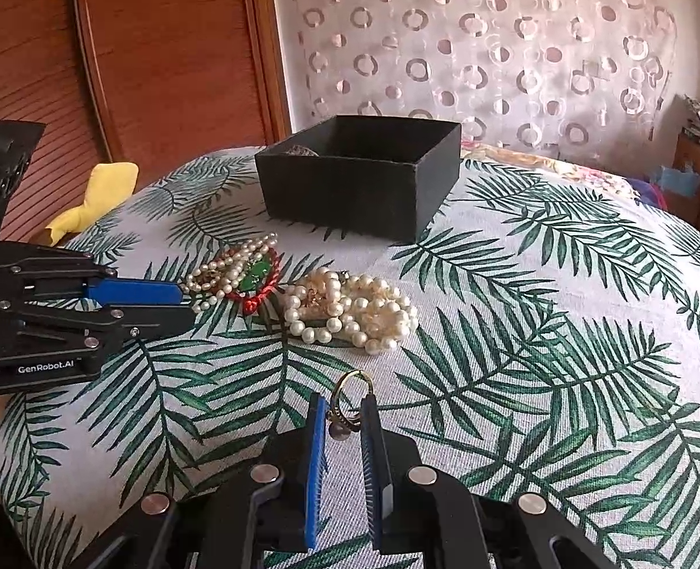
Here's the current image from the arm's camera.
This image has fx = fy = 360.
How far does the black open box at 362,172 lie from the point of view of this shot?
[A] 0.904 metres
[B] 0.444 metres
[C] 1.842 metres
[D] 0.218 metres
[D] 0.218 metres

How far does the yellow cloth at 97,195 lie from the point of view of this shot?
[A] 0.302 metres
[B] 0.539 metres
[B] 0.539 metres

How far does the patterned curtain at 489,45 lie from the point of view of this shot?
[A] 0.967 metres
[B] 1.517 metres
[B] 1.517 metres

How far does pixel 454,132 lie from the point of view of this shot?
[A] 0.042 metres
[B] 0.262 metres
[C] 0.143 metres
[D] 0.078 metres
[B] 0.262 metres

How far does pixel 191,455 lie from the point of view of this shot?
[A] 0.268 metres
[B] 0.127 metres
[B] 0.127 metres

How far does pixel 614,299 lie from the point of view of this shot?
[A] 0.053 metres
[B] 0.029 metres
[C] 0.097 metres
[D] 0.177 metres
[D] 0.177 metres

